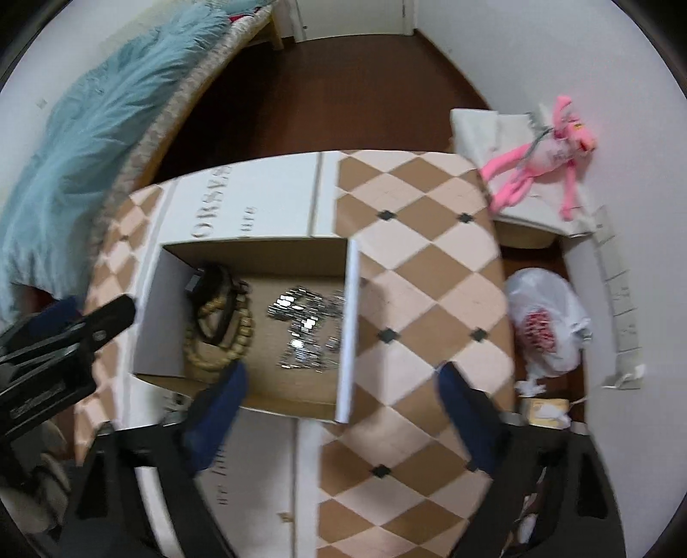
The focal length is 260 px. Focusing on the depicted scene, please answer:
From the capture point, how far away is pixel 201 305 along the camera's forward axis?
0.232 meters

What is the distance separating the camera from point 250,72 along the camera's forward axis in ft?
4.046

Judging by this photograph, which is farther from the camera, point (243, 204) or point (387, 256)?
point (243, 204)

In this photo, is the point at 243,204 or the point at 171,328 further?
the point at 243,204

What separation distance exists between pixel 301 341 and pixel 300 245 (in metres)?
0.085

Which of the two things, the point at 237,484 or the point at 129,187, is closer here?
the point at 237,484

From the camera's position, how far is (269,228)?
26.7 cm

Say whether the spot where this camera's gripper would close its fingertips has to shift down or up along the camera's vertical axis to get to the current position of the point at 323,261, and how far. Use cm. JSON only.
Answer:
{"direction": "up", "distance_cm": 6.1}

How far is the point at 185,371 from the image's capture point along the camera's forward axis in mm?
226

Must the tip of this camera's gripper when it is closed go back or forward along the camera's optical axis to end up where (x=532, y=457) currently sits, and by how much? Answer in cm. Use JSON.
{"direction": "back", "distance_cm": 8.1}

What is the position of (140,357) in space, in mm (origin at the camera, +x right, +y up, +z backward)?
(-168, -55, -170)

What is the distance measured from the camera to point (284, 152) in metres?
0.907

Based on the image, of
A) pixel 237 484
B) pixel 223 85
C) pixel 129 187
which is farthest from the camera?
pixel 223 85

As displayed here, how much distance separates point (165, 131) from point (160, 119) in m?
0.041

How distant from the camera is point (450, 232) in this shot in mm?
244

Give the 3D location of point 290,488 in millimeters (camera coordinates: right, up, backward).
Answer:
(-46, -176, -186)

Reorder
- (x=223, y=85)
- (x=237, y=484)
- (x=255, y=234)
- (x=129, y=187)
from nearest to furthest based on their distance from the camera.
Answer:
(x=237, y=484)
(x=255, y=234)
(x=129, y=187)
(x=223, y=85)

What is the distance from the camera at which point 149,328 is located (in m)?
0.183

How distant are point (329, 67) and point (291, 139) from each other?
0.734 meters

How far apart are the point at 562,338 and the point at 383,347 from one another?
0.490 meters

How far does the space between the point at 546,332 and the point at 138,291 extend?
71.7cm

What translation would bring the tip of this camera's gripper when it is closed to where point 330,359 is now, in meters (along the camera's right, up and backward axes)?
(-0.010, -0.020, -0.089)

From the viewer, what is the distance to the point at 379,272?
239mm

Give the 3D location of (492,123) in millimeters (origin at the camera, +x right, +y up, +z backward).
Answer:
(457, 510, -584)

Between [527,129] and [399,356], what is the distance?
0.822m

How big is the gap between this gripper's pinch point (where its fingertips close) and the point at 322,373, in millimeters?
94

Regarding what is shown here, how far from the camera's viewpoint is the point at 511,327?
55.1cm
